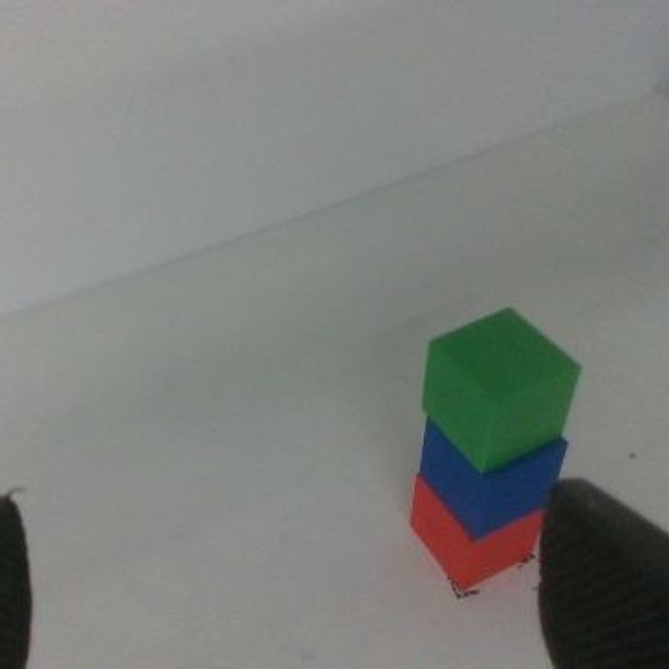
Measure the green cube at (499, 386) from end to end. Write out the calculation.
Actual size ≈ 7.5 cm
Edge pixels: (448, 333), (550, 440)
Size in pixels = √((550 − 448)² + (440 − 333)²) = 148 px
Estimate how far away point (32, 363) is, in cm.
64.2
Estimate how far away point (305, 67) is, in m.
0.684
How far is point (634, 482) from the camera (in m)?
0.526
